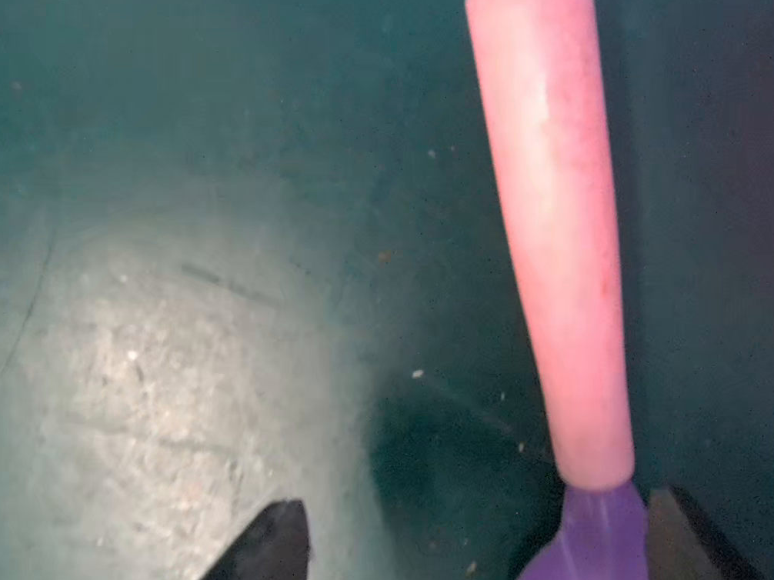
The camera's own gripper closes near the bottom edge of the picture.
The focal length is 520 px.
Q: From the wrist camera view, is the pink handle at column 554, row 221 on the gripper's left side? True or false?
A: False.
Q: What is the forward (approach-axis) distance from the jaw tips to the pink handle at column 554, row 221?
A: Close to 3.1 centimeters.
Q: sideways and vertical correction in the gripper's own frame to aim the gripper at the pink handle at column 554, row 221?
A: It's 1.5 centimeters to the right and 4.7 centimeters up in the gripper's frame.
